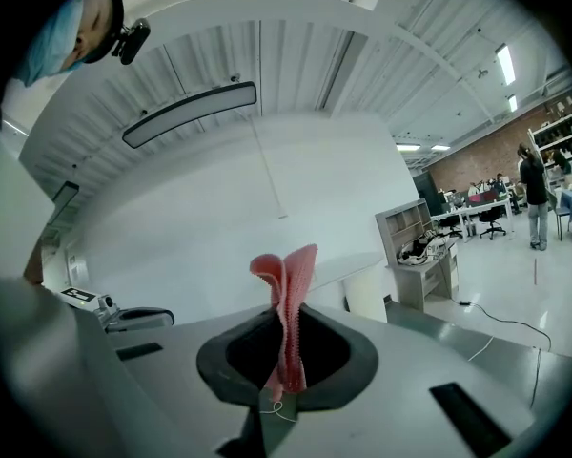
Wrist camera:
**Question:** Quick one: depth of the surface at x=335, y=129? Round it.
**Answer:** Approx. 1.6 m.

**Question:** How far away does the surface at x=232, y=296 sit from the point where this was shot? Round it.
**Answer:** Approx. 1.2 m.

**Question:** Give me the depth of the surface at x=268, y=222. Round it.
**Answer:** Approx. 1.4 m.

**Question:** Tell me if the surface at x=182, y=322 is beyond 0.6 m from the camera.
**Answer:** Yes.

